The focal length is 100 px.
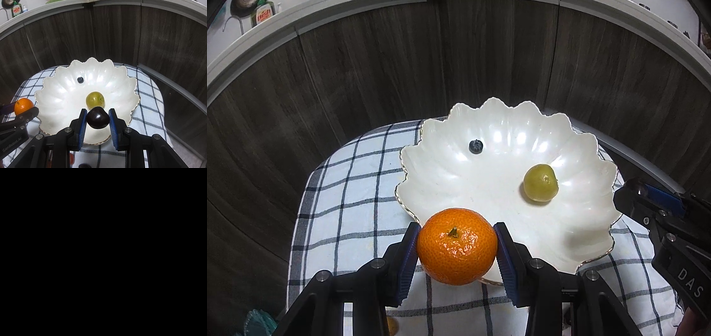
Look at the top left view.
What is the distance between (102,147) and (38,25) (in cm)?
62.5

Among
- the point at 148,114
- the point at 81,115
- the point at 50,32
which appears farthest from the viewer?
the point at 50,32

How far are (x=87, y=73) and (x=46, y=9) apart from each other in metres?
0.44

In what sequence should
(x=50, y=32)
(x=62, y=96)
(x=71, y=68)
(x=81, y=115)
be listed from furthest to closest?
(x=50, y=32) > (x=71, y=68) > (x=62, y=96) > (x=81, y=115)

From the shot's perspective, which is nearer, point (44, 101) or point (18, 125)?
point (18, 125)

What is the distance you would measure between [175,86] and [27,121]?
0.55m

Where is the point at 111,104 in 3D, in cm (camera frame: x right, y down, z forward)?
(2.2, 5.9, 27.2)

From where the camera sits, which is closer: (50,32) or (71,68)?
(71,68)

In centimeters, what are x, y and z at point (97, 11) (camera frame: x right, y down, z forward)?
(-2.9, -46.6, 50.2)

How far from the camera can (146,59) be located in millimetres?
462

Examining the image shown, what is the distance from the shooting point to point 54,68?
0.44 m

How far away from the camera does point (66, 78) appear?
0.33 meters

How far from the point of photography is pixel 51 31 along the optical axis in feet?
1.50

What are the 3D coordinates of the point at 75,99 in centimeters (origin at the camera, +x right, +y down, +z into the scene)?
(-8.6, 5.0, 29.3)

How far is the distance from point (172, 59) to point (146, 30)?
0.574 feet

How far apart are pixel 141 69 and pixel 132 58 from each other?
8.1 cm

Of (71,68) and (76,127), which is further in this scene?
(71,68)

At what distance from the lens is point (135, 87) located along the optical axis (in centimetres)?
23.8

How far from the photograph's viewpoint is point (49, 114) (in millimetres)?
232

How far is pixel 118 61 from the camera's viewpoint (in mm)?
635

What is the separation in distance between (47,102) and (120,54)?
49.2cm

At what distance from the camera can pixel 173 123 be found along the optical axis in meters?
0.47

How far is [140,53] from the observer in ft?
1.54
